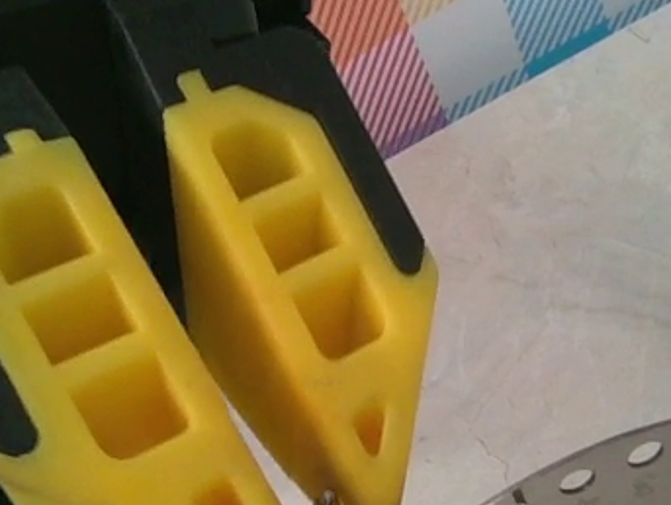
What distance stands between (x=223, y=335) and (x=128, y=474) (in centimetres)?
3.2

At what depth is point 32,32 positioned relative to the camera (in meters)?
0.106

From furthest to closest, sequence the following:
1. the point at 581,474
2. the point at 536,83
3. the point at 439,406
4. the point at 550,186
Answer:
the point at 536,83, the point at 550,186, the point at 439,406, the point at 581,474

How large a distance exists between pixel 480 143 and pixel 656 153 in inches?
6.01

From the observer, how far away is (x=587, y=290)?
0.460 metres

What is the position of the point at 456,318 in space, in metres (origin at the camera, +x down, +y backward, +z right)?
(0.043, -0.493, 0.078)

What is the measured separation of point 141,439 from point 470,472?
0.331 m

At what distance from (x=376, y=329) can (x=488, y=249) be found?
1.455 ft

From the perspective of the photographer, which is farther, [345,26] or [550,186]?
[345,26]

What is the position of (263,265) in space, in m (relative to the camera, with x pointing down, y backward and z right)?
(0.002, -0.097, -0.009)

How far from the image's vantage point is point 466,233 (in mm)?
559

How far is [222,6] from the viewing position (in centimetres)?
11.1

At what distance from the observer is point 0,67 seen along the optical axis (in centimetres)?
10.7

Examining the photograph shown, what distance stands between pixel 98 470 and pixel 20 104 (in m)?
0.047

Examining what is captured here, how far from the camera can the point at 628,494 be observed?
118 mm

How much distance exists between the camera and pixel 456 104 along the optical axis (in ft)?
2.477

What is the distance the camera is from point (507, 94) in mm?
690

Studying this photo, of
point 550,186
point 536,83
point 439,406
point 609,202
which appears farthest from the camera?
point 536,83

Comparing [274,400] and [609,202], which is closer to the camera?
[274,400]

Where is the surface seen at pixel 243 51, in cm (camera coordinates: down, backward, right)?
(-2.7, -10.8, -1.2)

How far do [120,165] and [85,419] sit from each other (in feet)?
0.179

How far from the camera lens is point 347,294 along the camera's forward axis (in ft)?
0.335
